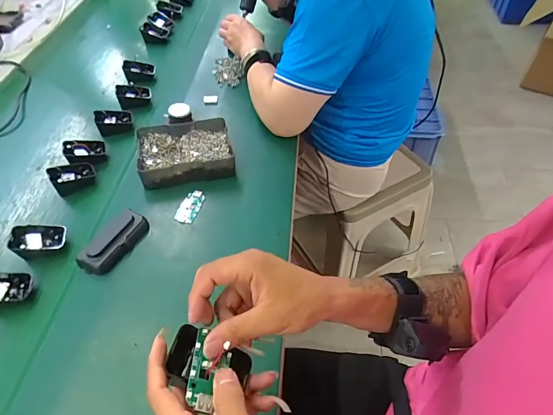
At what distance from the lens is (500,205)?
1548mm

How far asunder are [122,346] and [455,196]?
1.513m

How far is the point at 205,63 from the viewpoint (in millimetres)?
911

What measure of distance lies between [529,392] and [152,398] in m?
0.264

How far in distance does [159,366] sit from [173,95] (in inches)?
31.98

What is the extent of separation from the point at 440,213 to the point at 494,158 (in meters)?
0.536

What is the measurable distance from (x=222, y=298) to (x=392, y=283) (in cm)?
17.2

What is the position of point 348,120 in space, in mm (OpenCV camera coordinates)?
(146, -175, 746)

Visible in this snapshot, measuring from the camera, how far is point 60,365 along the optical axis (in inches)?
17.13

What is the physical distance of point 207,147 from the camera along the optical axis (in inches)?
26.05

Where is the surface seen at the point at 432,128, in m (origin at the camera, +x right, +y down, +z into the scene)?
(0.548, -0.279, 1.299)

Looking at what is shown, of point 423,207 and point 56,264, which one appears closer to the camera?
point 56,264

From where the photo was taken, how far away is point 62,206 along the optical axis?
0.624 m

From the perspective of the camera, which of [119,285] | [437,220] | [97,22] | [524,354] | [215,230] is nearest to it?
[524,354]

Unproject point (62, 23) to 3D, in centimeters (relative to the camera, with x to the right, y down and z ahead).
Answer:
(-64.7, -55.7, 111.9)

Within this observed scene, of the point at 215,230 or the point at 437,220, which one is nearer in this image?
the point at 215,230

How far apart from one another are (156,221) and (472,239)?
4.107 ft

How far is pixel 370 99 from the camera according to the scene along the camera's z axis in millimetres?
709

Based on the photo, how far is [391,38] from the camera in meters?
0.623

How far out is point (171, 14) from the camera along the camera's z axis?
3.448ft

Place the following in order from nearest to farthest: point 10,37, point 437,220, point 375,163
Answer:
point 375,163, point 10,37, point 437,220

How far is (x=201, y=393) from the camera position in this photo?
278 mm

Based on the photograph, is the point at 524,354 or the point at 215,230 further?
the point at 215,230
